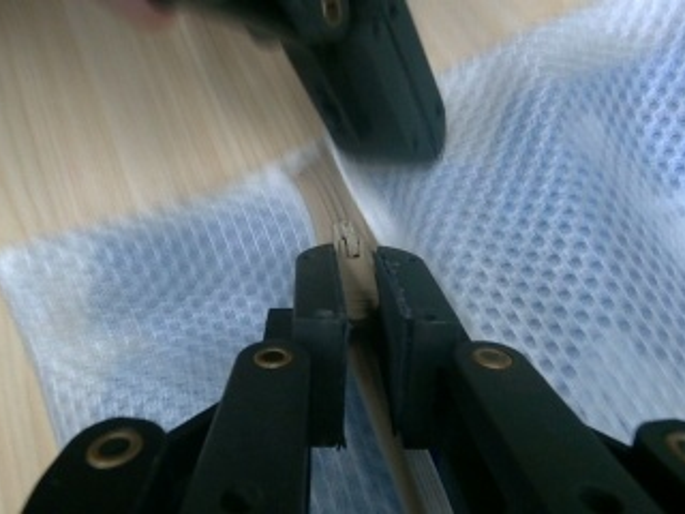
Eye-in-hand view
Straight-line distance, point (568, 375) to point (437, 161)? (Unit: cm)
I'd say 6.1cm.
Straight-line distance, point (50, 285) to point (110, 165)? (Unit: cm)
I'd say 3.8cm.
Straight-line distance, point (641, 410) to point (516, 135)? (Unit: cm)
I'd say 7.1cm.
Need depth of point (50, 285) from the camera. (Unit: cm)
About 12.4cm.
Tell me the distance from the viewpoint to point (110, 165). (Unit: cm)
Its depth is about 13.3cm.
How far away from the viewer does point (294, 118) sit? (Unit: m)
Somewhere near 0.134m.
